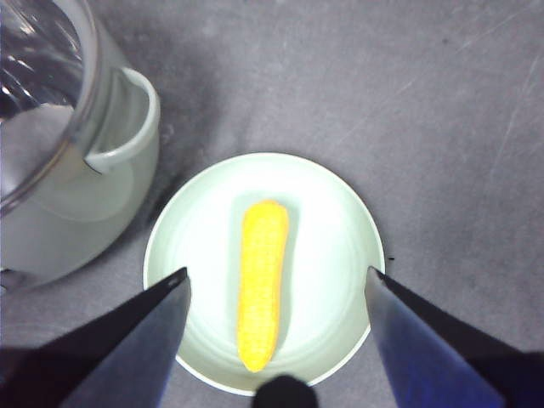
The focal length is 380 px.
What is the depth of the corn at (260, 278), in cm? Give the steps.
True size ≈ 13.5 cm
Edges: (252, 370), (267, 199)
Apparent size = √((267 − 252)² + (370 − 199)²) = 172 px
Depth = focal length × true size / apparent size = 380 × 13.5 / 172 = 29.8 cm
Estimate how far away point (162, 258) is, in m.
0.333
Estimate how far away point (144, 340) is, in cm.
9.3
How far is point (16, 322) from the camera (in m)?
0.336
